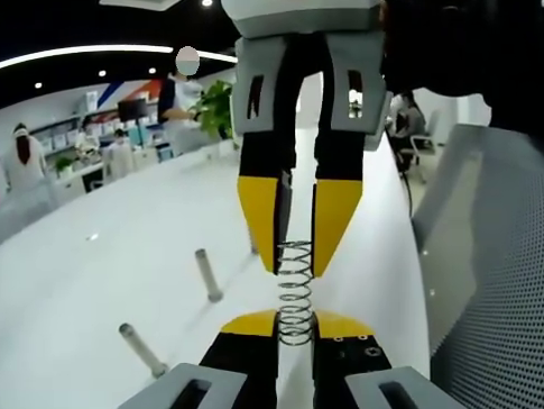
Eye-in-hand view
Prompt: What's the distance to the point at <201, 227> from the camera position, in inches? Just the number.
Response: 15.9

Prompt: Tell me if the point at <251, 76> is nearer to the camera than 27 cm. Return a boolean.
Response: True

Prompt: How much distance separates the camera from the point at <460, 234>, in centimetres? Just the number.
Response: 20.4

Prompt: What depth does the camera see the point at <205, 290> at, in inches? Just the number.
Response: 9.8

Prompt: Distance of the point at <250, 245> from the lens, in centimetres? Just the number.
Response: 32.2

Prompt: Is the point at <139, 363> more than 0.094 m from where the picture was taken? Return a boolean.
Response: True

